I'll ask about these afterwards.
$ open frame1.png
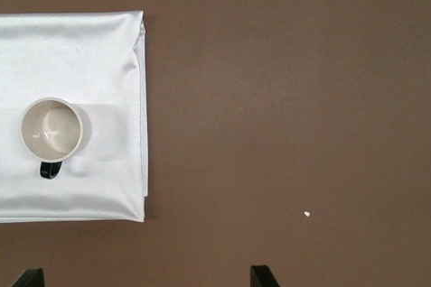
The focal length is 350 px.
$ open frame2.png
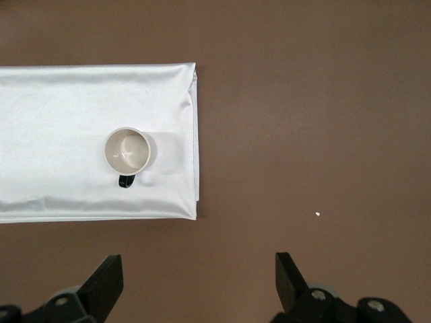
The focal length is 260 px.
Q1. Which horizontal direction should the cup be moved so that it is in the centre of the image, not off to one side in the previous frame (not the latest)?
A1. right

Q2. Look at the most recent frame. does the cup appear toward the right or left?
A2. left

